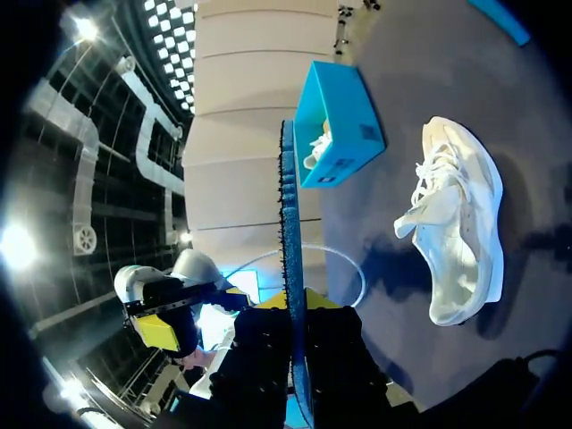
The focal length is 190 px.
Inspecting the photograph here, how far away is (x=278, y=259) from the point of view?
195.5 cm

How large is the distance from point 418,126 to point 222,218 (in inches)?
73.54

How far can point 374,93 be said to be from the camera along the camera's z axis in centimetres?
38.1

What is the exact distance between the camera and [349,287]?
26.95 inches

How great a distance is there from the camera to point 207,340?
55.32 inches

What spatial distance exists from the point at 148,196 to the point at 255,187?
14.657 feet

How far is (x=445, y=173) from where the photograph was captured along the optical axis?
16.9 centimetres

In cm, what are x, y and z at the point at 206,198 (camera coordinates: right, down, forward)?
(-94.8, -21.6, 177.0)

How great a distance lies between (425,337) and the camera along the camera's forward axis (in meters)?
0.274

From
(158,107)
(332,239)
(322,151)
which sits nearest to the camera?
(322,151)

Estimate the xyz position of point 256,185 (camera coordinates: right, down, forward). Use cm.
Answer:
(-42.9, -34.4, 183.1)

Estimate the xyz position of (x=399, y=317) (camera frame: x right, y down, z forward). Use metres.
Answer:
(0.250, 0.245, 0.377)

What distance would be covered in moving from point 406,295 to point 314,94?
66.3 cm

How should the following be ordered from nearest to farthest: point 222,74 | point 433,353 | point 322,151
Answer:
1. point 433,353
2. point 322,151
3. point 222,74

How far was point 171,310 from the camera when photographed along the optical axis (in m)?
0.174

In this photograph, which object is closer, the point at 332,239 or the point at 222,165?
the point at 332,239

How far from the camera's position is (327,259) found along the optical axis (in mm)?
920

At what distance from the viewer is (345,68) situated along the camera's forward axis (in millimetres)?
410

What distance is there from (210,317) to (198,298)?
1709 mm

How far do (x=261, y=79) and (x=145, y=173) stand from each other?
168.63 inches

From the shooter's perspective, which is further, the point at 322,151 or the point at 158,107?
the point at 158,107

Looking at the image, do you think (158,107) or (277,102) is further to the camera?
(158,107)

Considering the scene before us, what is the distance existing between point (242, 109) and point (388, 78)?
83.08 inches
